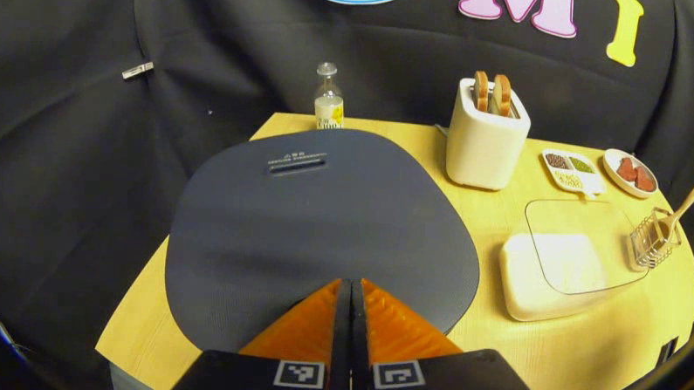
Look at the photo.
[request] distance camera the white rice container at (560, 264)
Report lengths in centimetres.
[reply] ~30.1 cm
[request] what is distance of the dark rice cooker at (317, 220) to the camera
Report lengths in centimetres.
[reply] ~20.6 cm
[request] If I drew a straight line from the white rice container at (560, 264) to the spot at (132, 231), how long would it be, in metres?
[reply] ~1.080 m
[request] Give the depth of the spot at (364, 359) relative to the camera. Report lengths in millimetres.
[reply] ~84 mm
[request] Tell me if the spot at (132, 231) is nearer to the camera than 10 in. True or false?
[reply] false
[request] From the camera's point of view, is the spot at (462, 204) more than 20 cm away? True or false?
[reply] true
